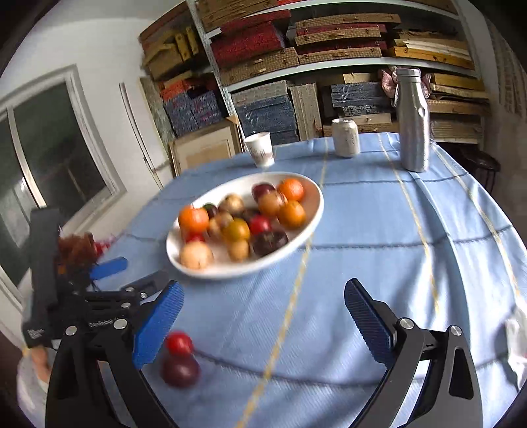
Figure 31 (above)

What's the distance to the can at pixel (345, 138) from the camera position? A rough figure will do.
Roughly 0.41 metres
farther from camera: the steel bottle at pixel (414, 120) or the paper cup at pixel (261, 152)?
The paper cup
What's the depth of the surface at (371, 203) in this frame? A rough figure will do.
Roughly 0.29 metres
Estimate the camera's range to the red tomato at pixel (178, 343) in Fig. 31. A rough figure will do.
Roughly 0.17 metres
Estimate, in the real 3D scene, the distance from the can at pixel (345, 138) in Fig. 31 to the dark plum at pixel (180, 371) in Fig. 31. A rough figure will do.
Roughly 0.50 metres
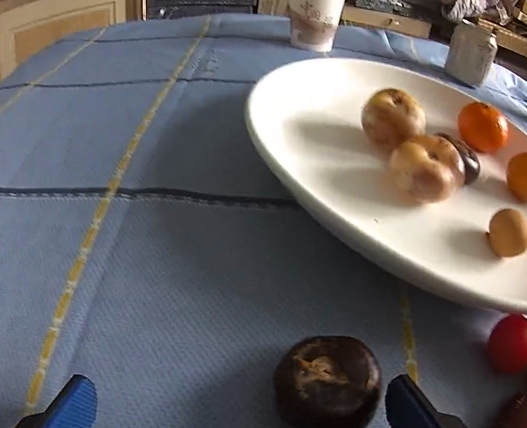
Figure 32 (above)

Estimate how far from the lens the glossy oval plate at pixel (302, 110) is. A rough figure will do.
Roughly 0.25 metres
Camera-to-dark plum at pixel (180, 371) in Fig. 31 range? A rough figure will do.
Roughly 0.13 metres
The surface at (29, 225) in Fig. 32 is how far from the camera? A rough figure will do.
Roughly 0.17 metres
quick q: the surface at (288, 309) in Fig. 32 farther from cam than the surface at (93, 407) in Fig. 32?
Yes
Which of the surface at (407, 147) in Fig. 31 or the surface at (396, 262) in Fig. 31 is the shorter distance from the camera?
The surface at (396, 262) in Fig. 31
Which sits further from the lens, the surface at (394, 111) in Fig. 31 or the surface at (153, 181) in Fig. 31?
The surface at (153, 181) in Fig. 31
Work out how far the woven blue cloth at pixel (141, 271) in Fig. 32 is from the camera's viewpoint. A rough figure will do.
Roughly 0.16 metres
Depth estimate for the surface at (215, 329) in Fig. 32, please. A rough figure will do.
Roughly 0.14 metres
